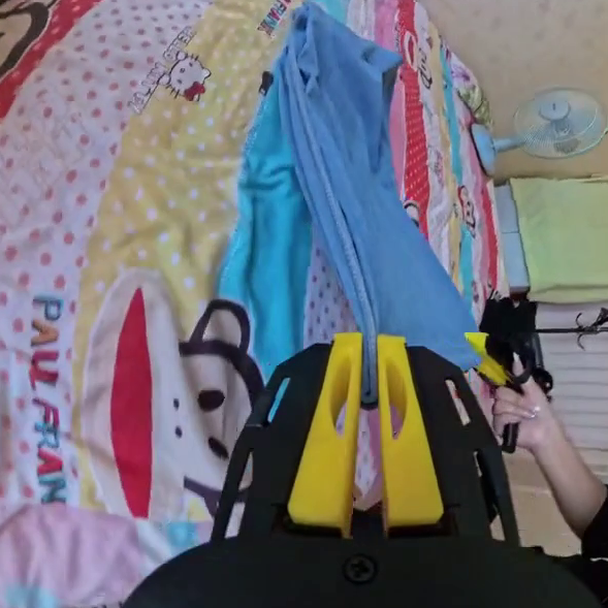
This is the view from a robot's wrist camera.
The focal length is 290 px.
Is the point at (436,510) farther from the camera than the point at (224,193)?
No.
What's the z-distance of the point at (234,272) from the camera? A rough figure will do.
~26 cm.
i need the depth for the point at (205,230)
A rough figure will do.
~24 cm.
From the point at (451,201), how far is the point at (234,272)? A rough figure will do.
~59 cm.
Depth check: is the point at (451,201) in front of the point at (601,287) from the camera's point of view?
Yes.
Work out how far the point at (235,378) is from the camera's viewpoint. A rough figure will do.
~25 cm.
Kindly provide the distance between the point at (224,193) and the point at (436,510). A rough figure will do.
~28 cm.
